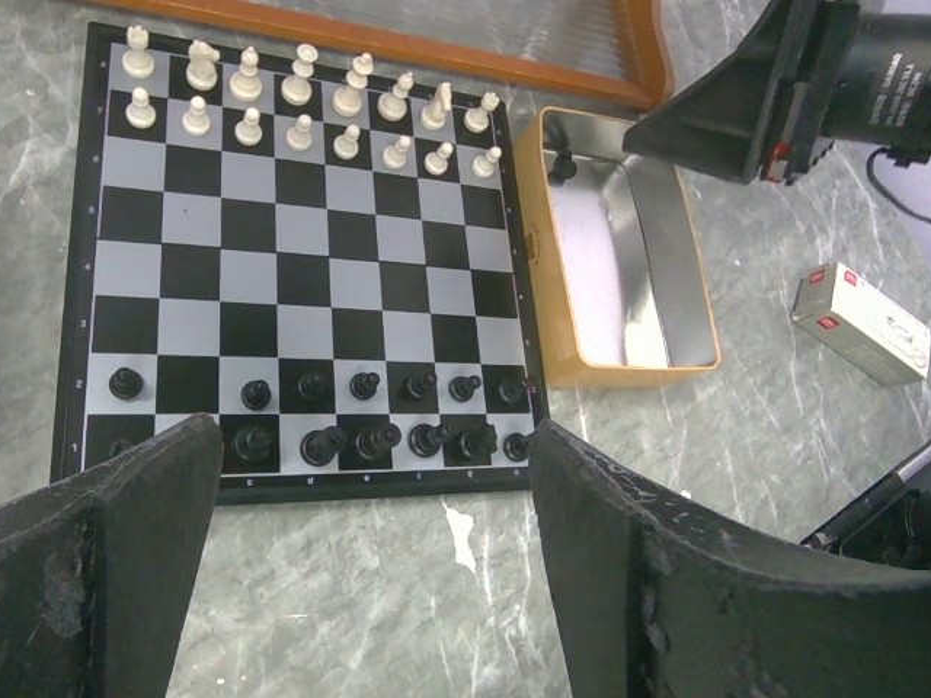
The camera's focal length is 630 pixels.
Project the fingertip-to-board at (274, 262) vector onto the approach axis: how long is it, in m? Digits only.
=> 0.190
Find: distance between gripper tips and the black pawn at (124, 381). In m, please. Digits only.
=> 0.209
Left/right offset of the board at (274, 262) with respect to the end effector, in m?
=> left 0.068
